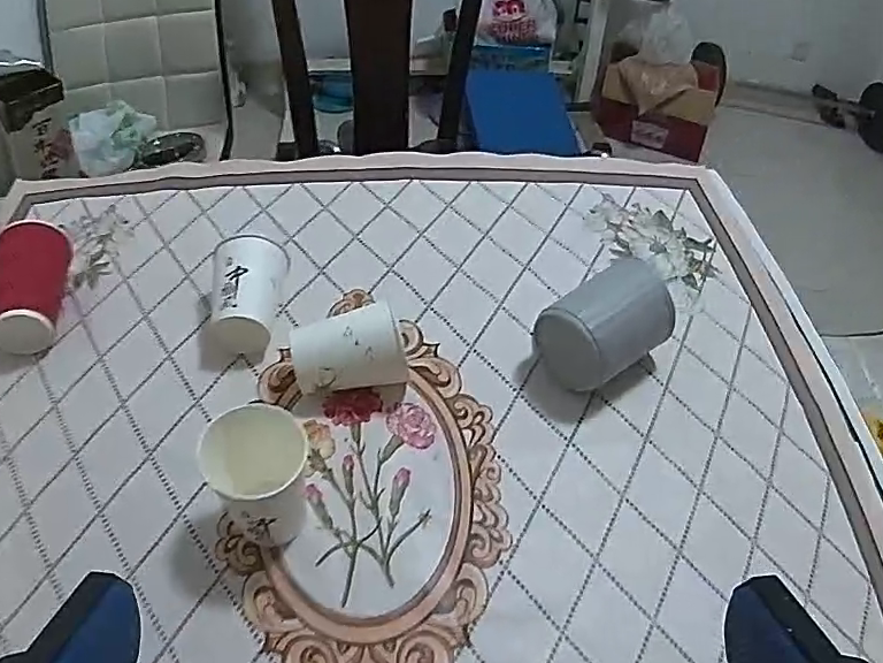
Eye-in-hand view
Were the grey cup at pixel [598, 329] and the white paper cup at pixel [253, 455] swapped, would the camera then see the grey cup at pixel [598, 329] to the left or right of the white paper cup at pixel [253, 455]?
left
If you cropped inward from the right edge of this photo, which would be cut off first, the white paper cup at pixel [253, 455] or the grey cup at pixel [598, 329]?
the grey cup
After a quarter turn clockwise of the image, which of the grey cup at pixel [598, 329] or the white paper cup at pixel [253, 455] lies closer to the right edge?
the grey cup
